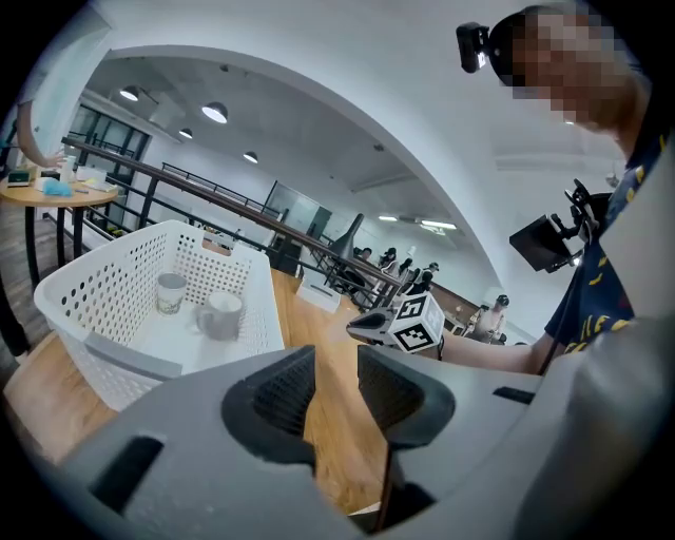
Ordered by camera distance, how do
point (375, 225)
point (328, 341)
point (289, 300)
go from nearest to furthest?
1. point (328, 341)
2. point (289, 300)
3. point (375, 225)

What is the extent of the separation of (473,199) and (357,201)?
189.07 inches

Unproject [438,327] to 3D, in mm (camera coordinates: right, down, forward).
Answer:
(171, 101, 231)

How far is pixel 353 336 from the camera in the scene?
1.096ft

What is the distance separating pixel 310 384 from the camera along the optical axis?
0.095 m

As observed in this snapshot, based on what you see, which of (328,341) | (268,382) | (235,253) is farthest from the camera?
(328,341)

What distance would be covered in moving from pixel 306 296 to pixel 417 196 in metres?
4.657

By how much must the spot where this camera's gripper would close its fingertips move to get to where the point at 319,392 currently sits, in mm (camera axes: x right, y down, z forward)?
(-50, 251, 215)

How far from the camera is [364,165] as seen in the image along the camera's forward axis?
400.7cm

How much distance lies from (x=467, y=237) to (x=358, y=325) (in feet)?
8.824

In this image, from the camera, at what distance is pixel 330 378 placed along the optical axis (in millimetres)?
388

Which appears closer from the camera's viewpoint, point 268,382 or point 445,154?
point 268,382

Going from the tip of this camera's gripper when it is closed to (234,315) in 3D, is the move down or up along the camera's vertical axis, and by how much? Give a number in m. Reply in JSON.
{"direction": "down", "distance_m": 0.057}

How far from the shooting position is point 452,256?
4208mm

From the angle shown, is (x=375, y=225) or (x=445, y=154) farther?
(x=375, y=225)

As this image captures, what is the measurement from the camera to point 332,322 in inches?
27.39

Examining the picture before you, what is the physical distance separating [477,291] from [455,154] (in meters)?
3.613

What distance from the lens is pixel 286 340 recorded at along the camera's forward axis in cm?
44.9

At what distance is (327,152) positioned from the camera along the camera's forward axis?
4128mm

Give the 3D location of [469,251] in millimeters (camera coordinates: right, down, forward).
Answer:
(3873, -456, 3824)

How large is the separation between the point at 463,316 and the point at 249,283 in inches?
195.59

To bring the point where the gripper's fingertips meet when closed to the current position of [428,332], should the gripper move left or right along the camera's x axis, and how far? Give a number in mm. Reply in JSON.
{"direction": "right", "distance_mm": 137}

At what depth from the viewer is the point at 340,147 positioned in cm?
364.9

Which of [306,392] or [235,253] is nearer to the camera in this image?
[306,392]

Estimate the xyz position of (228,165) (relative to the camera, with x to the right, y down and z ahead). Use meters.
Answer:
(-3.897, -3.695, 4.508)

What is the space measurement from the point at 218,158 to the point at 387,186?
234.38 inches

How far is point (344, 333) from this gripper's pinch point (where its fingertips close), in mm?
588
